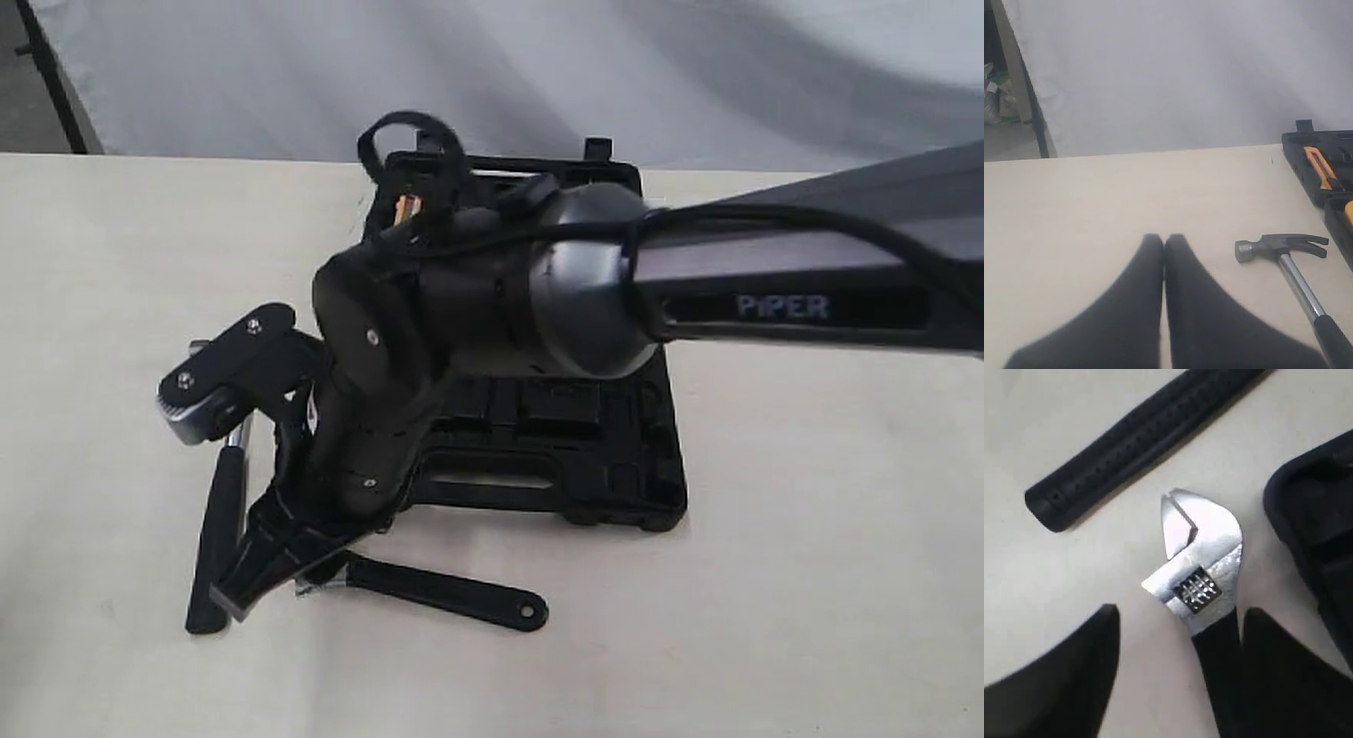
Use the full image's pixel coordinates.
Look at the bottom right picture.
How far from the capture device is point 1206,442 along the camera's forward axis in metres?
0.174

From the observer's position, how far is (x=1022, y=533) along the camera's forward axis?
180mm

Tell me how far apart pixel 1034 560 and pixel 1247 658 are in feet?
0.372

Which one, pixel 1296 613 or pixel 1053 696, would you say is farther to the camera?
pixel 1296 613

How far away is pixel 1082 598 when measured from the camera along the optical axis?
179mm

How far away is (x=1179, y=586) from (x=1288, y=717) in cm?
9.7

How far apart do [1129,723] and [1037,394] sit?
0.524 feet

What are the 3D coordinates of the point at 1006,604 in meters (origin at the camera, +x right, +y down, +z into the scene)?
(-0.076, 0.024, 0.181)

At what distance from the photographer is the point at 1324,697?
7.0cm

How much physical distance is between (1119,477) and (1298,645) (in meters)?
0.111

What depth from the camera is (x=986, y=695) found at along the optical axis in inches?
2.65

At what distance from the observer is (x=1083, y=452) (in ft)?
0.563

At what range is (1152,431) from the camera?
17.0cm

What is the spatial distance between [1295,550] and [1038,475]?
12.2cm

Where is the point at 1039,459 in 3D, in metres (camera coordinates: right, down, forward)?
(-0.061, -0.045, 0.179)

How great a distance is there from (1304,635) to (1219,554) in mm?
54

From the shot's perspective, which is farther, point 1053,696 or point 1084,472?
point 1084,472

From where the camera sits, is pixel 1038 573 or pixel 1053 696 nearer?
pixel 1053 696

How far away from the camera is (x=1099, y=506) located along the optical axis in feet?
0.584

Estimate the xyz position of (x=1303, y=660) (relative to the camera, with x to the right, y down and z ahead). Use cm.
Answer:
(3.0, 2.4, 8.6)

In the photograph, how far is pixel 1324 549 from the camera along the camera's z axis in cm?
15.0
